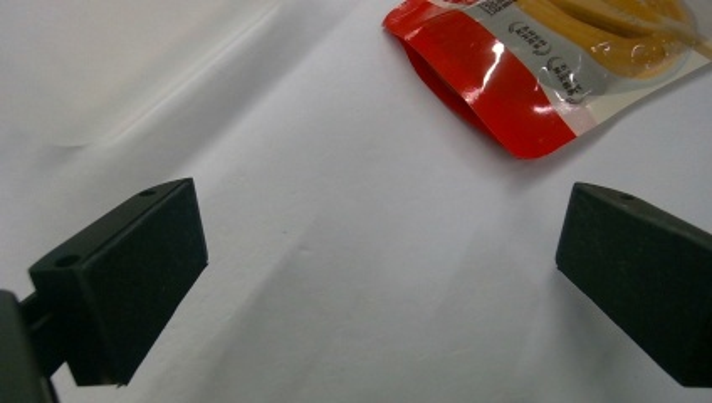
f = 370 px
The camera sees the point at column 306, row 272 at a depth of 119 mm.
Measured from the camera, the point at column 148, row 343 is 70 mm away.
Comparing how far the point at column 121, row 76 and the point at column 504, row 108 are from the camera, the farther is the point at column 121, row 76.
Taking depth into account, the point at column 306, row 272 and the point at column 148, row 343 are 55 mm apart.
